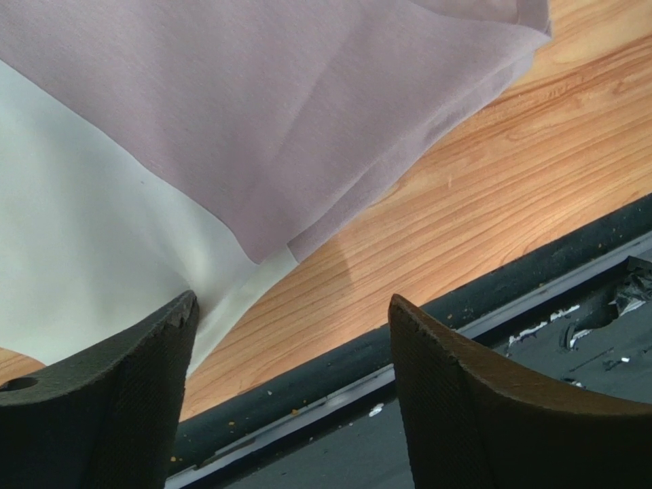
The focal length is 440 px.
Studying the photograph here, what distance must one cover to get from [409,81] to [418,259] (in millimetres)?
67

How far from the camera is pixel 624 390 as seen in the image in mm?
246

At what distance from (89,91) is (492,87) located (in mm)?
135

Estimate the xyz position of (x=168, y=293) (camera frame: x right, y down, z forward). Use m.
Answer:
(-0.054, 0.017, 0.147)

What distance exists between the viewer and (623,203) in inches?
8.13

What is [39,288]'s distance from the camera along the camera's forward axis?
0.13 m

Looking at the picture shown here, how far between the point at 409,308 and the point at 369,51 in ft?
0.27

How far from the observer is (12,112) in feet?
0.38

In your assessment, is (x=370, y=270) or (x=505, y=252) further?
(x=505, y=252)

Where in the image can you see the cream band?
[5, 235]

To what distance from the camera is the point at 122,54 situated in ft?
0.39

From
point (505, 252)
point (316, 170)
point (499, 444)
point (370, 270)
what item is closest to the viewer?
point (499, 444)

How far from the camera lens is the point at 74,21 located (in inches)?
4.47

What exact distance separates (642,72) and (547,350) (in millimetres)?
126

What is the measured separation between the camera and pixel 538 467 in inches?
2.40

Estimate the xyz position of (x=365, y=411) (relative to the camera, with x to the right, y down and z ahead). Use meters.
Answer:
(0.017, 0.074, 0.196)

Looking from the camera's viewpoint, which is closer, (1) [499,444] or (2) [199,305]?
(1) [499,444]

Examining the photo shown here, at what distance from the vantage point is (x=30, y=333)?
0.14 metres
